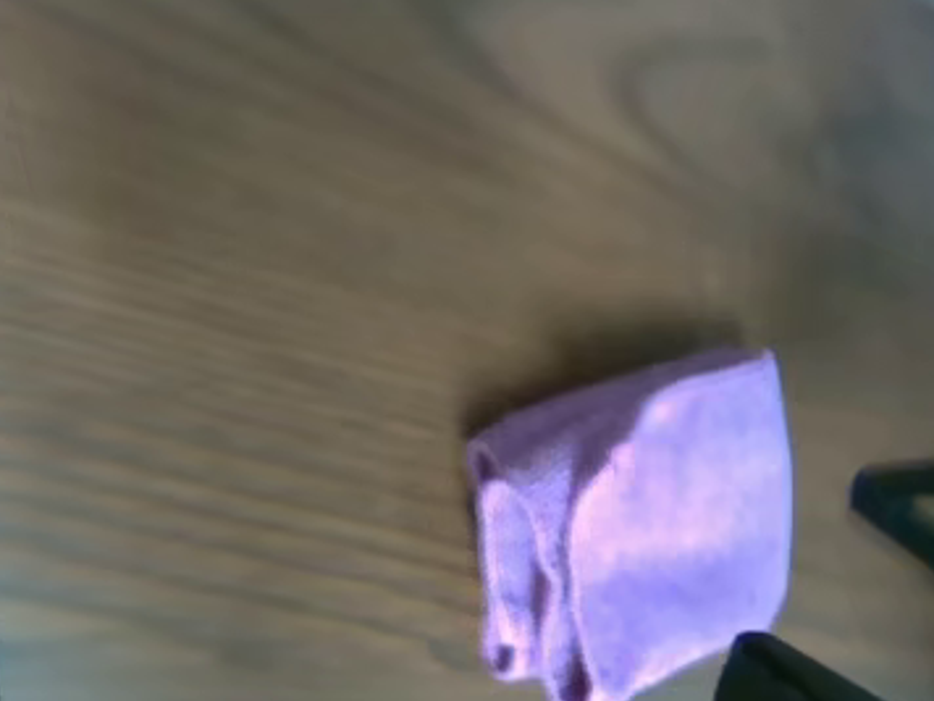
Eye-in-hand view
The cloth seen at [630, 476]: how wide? 124 mm.
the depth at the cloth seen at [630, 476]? 296 mm.
